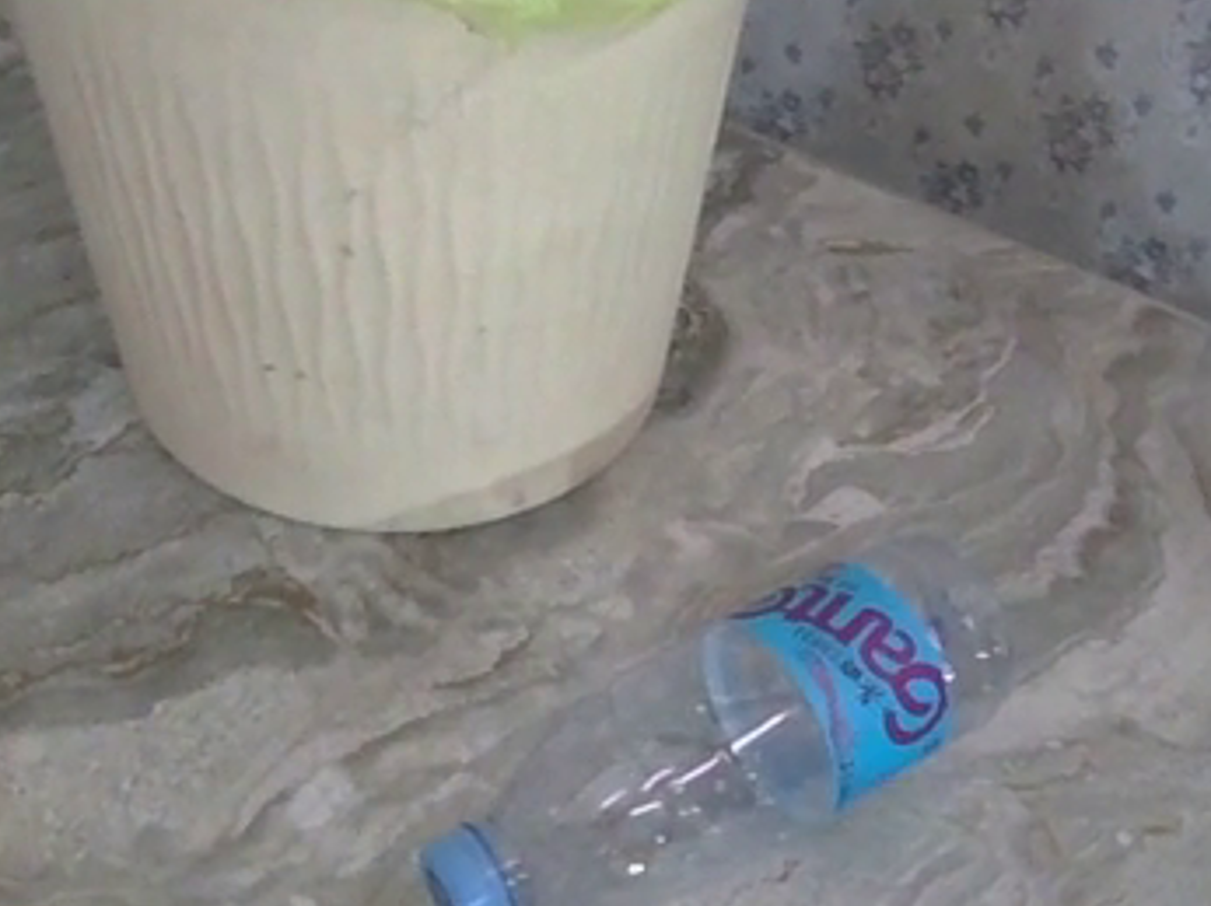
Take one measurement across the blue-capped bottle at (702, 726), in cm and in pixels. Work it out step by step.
Real size ≈ 6.9 cm
Opposite edges: (661, 651), (762, 835)
Size in pixels = √((762 − 661)² + (835 − 651)²) = 210 px
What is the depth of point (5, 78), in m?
0.685
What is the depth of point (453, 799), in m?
0.440
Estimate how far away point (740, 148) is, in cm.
74.7
